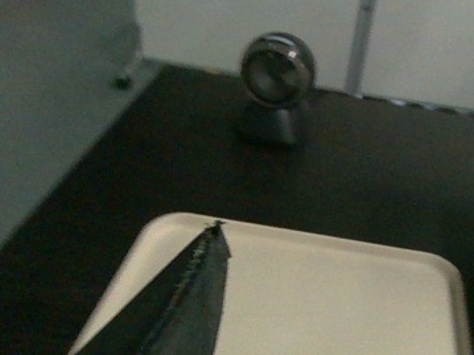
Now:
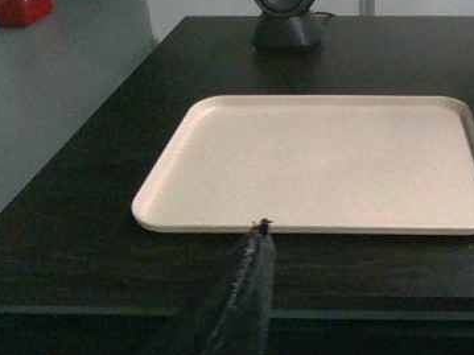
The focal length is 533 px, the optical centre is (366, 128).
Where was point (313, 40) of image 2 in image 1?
[300, 135]
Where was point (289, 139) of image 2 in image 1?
[254, 292]
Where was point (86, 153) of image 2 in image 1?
[14, 279]
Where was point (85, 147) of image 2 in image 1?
[14, 267]
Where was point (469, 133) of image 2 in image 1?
[456, 317]
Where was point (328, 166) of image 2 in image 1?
[292, 348]
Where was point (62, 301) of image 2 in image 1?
out of view
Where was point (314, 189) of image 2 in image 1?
out of view
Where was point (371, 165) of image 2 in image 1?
[342, 353]
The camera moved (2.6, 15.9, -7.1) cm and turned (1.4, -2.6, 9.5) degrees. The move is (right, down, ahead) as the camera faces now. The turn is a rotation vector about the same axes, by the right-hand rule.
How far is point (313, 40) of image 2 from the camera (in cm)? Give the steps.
Match in image 1: (300, 135)
Lens distortion: small
Corrected for the turn = (300, 135) rotated by (-1.4, 2.6, -9.5) degrees = (327, 157)
Parallax in y = 157 - 40 = 117 px
Pixels from centre = 157 - 128 = 29 px
Depth = (focal length * move down - pixels from centre * move ahead) / parallax = (533 * 15.9 - 29 * (-7.1)) / 117 = (8474.7 - (-205.9)) / 117 = 8680.6 / 117 = 74.2 cm
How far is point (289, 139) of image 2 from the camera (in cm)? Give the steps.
Match in image 1: (254, 292)
Lens distortion: small
Corrected for the turn = (254, 292) rotated by (-1.4, 2.6, -9.5) degrees = (308, 319)
Parallax in y = 319 - 139 = 180 px
Pixels from centre = 319 - 128 = 191 px
Depth = (focal length * move down - pixels from centre * move ahead) / parallax = (533 * 15.9 - 191 * (-7.1)) / 180 = (8474.7 - (-1356.1)) / 180 = 9830.8 / 180 = 54.6 cm
